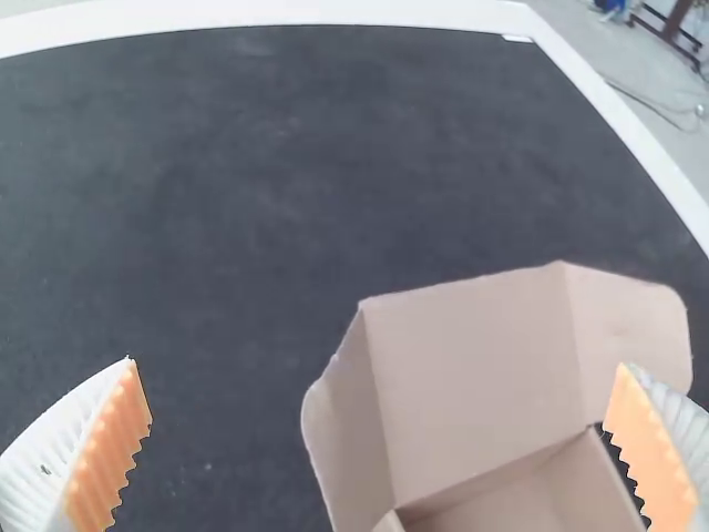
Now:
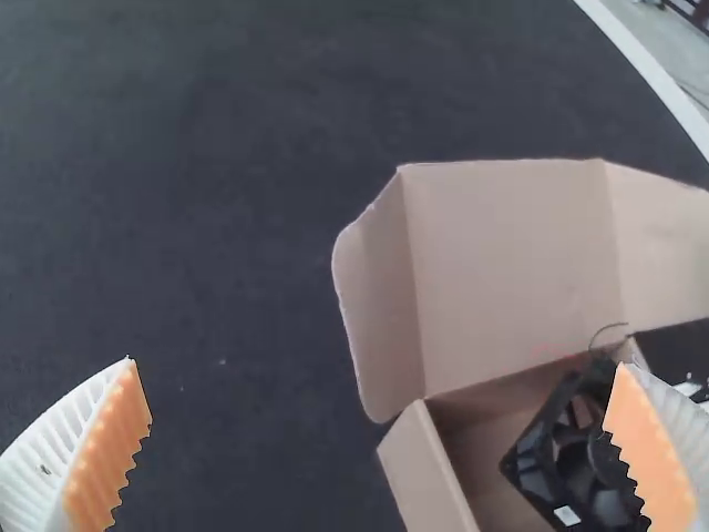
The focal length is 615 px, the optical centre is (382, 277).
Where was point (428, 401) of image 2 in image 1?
[398, 509]
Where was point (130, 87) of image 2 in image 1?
[101, 182]
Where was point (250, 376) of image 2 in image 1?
[238, 479]
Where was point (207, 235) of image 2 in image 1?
[187, 342]
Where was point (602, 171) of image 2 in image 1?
[562, 276]
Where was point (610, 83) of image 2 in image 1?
[578, 138]
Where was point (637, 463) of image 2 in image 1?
on the gripper
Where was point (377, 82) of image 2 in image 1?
[343, 165]
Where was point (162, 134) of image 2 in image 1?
[136, 235]
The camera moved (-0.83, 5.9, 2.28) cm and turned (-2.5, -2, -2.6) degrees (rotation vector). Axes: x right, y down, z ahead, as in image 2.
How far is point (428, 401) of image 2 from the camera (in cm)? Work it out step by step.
Same point in image 1: (398, 509)
Lens distortion: too large to triangulate
Estimated depth ≈ 33.5 cm
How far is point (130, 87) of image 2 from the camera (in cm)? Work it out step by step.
Same point in image 1: (101, 182)
Lens distortion: too large to triangulate
Estimated depth ≈ 54.9 cm
